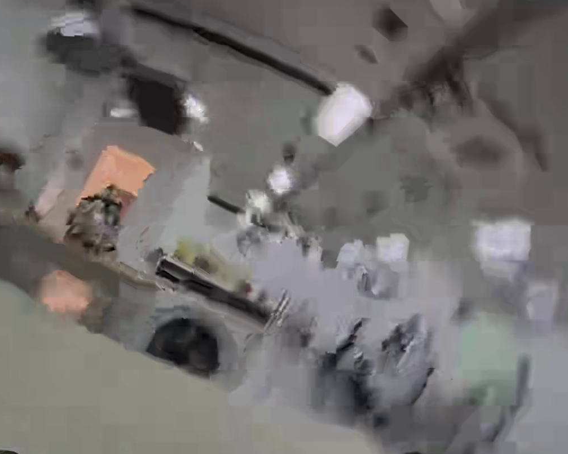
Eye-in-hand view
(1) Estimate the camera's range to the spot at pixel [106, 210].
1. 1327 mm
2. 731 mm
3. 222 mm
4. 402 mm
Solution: 1
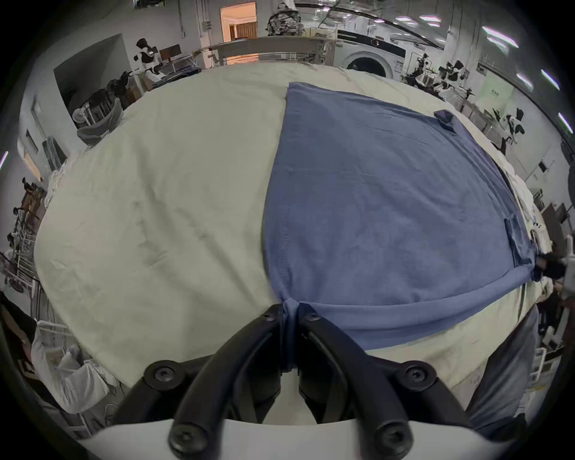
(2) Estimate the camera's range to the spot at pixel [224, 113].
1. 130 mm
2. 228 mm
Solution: 2
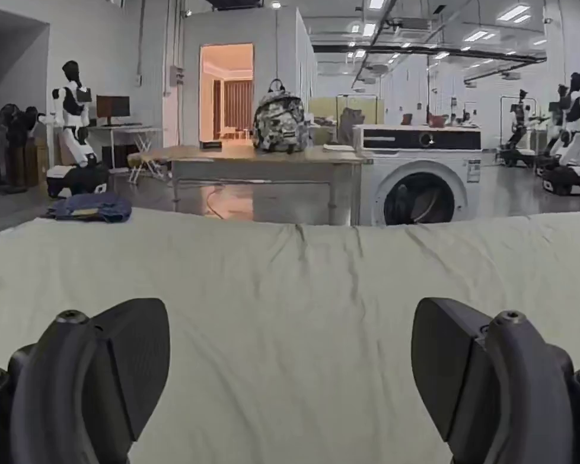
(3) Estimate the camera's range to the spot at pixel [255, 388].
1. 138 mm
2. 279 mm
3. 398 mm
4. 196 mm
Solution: 3
